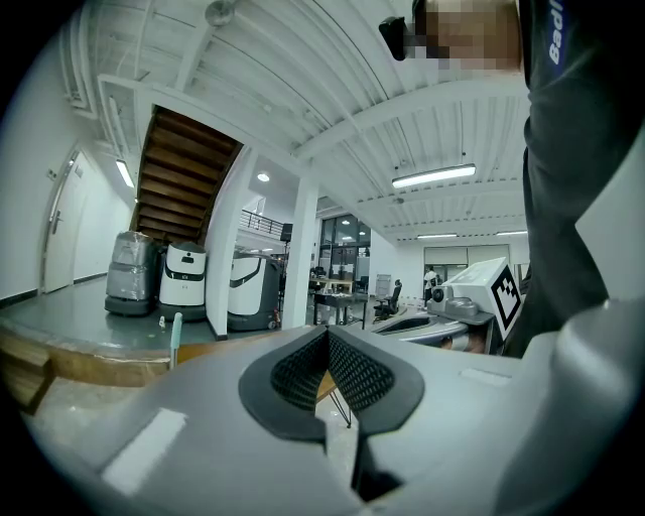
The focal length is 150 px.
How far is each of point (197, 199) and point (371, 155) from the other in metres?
2.761

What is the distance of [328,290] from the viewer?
234.6cm

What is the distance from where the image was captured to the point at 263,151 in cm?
165.4

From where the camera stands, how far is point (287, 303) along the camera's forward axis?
1.880m

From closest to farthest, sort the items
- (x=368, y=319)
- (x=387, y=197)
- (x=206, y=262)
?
(x=206, y=262) → (x=387, y=197) → (x=368, y=319)

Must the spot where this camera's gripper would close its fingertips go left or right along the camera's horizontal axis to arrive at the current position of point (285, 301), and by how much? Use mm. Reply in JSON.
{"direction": "left", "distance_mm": 526}

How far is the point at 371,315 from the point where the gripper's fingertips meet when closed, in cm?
448.4

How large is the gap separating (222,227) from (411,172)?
2.853 metres

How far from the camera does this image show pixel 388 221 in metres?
4.225

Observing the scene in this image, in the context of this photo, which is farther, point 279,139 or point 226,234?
point 279,139

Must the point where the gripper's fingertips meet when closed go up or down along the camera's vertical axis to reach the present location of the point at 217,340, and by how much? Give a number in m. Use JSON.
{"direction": "down", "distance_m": 0.879}

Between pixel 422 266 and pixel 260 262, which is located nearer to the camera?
pixel 260 262

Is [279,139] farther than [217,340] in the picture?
Yes

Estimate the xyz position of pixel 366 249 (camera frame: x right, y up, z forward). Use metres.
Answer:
(1.635, 0.059, 5.864)

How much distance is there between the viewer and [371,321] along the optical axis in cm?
354.5

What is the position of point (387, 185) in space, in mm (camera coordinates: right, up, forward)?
(1153, 1200, 2560)

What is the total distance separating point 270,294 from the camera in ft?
6.519

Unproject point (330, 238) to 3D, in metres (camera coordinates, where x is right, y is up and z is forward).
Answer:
(0.233, 0.573, 6.840)

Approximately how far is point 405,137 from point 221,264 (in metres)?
2.594

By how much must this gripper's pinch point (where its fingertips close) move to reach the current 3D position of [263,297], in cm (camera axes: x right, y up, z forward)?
(-82.8, -57.5, 178.8)

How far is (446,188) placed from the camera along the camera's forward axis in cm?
214.4

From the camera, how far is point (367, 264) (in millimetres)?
5751

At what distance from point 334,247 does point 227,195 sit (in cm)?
515.4

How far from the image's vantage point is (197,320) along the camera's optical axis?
1.569m

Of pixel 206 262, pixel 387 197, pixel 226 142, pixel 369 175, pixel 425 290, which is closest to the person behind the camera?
pixel 226 142

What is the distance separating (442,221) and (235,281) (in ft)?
16.305

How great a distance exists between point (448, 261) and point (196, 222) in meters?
7.285
